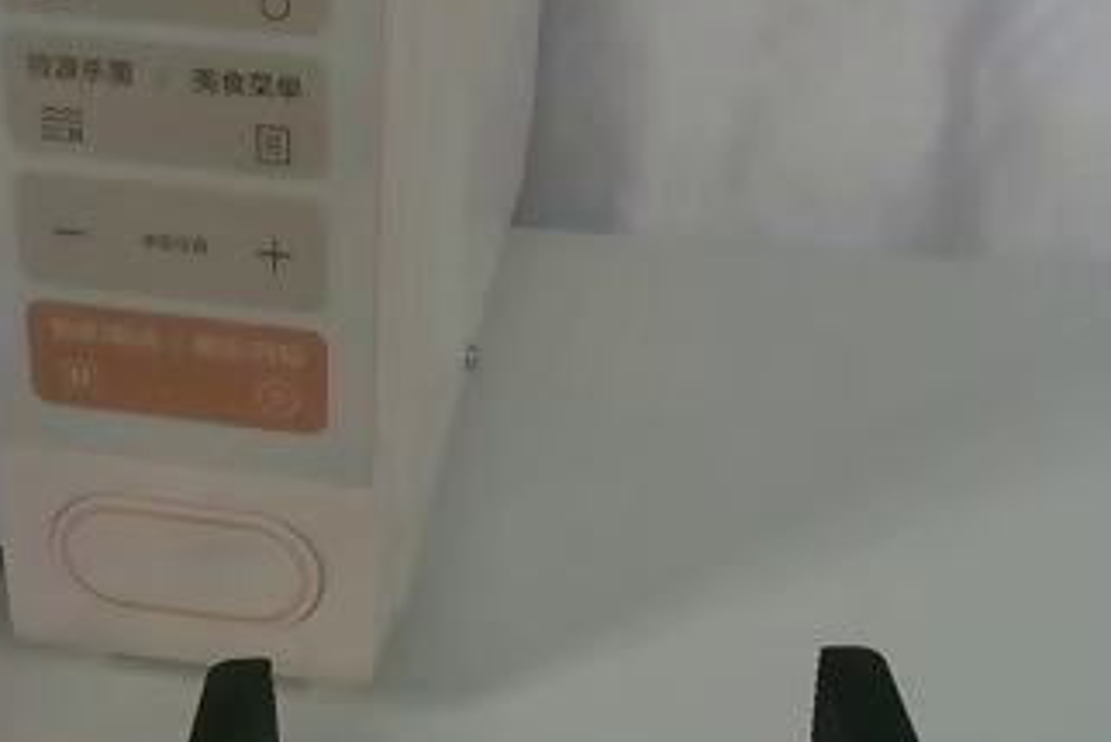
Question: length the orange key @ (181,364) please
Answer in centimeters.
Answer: 5.9 cm.

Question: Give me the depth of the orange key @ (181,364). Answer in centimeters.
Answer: 25.9 cm.

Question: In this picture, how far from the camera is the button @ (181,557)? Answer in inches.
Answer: 11.0 in.

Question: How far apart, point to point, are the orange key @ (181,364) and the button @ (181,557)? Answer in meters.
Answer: 0.046 m.

